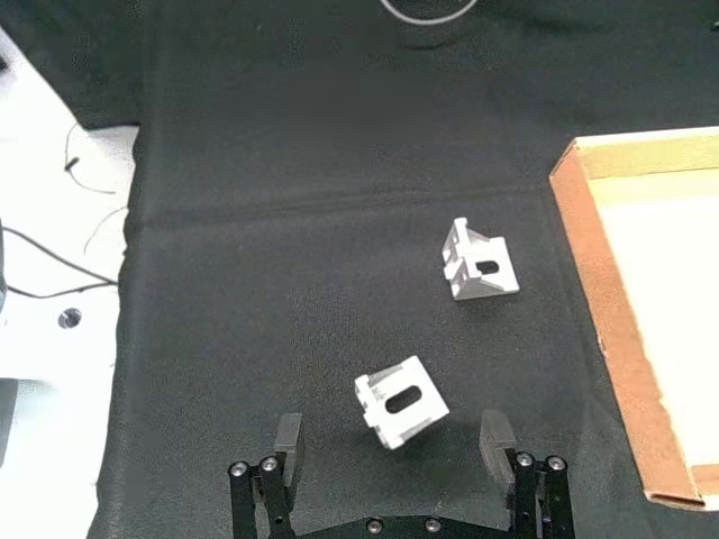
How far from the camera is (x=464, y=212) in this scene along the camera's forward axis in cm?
28.5

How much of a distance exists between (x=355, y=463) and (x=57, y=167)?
1.204 m

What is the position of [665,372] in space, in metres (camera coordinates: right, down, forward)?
(0.176, 0.058, 0.251)

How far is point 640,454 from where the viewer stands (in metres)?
0.227

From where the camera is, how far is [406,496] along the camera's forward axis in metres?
0.223

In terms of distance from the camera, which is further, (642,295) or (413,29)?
(413,29)

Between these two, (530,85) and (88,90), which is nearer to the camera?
(530,85)

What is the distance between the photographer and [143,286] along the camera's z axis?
10.23 inches

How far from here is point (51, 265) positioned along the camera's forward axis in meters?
1.004

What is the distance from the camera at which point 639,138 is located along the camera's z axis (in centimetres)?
26.5

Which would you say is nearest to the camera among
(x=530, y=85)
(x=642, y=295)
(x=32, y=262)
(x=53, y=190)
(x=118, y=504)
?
(x=118, y=504)

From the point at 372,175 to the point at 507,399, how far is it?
0.525 feet

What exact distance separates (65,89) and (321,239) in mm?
1065

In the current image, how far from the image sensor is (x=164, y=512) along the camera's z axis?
0.712 ft

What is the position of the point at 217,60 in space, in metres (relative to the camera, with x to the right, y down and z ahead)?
(-0.104, -0.156, 0.325)

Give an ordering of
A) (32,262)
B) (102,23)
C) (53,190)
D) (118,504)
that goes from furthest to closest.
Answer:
(53,190), (32,262), (102,23), (118,504)

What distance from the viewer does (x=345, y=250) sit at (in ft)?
0.892

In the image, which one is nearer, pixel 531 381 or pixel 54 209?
pixel 531 381

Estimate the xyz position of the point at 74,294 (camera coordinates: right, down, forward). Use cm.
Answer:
(-46.4, 4.0, 71.8)

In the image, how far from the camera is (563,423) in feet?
0.781

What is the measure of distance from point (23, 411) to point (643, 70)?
0.728 metres

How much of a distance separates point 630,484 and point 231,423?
0.211 m

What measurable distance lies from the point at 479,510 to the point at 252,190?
225 mm
